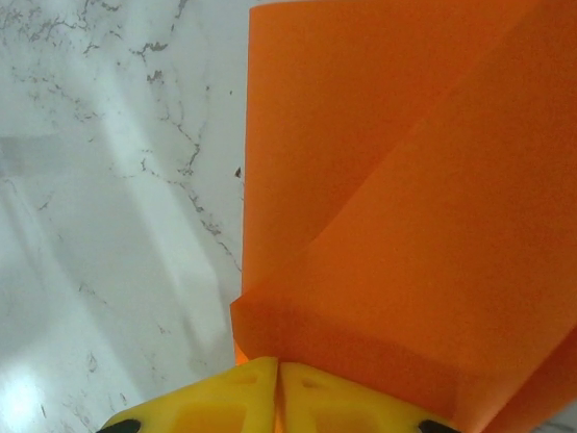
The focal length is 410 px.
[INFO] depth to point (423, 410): 3 inches
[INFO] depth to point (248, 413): 3 inches
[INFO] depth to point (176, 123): 4 inches
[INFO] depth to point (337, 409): 3 inches
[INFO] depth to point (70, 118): 5 inches
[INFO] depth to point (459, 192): 2 inches
